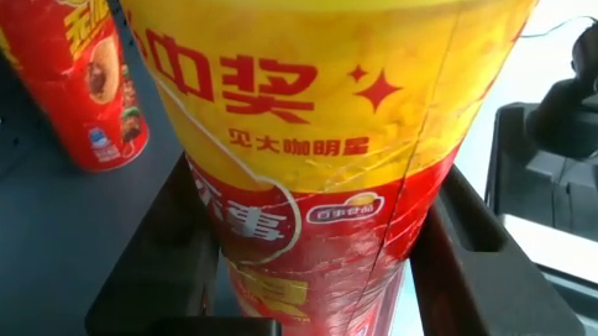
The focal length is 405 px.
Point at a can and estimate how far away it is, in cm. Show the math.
Position in the image: (85, 44)
Endpoints: (5, 56), (107, 0)
Span in the image = sqrt((107 - 5)**2 + (56 - 0)**2) = 116 px
Real span ~ 6.8 cm
Depth = focal length * real span / span in the image = 405 * 6.8 / 116 = 23.7 cm
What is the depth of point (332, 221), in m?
0.071
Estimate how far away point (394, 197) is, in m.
0.069
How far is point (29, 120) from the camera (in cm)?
33.7
